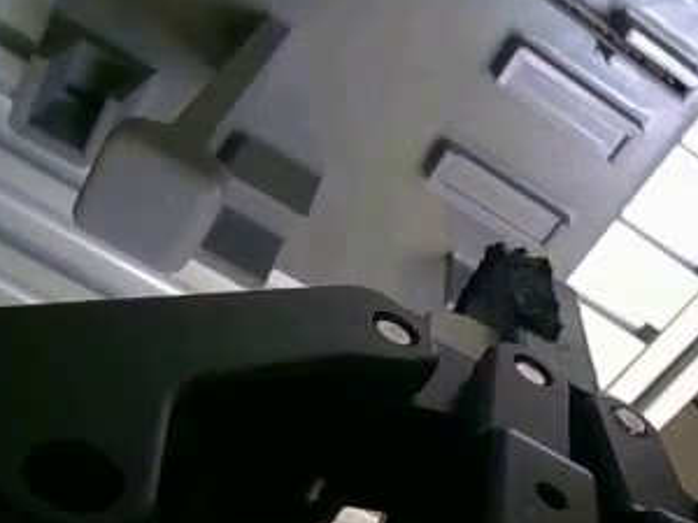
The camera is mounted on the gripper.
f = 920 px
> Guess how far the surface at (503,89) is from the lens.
341 millimetres
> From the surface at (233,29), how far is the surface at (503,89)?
99 millimetres
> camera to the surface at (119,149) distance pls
225 millimetres
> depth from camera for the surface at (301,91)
353 millimetres
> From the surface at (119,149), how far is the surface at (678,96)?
206 millimetres
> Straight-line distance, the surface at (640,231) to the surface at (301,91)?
147 millimetres
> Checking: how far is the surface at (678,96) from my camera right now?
331 millimetres
